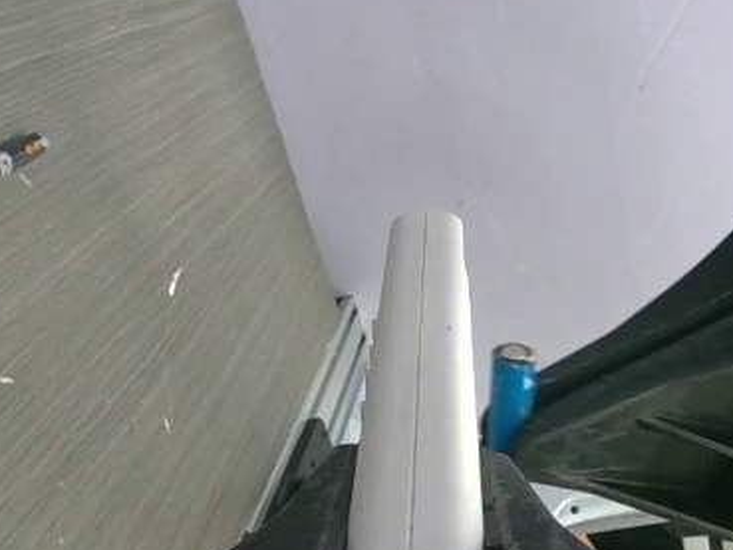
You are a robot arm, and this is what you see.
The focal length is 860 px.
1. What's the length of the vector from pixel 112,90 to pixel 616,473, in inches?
roughly 14.8 in
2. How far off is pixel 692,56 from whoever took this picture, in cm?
It's roughly 72.1 cm from the lens.
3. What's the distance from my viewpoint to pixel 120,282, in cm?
It's roughly 45.3 cm from the lens.
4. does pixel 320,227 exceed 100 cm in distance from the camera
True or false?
False
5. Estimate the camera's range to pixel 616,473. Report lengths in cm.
Roughly 21.8 cm.
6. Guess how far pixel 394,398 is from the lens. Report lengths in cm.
I'd say 12.0 cm.
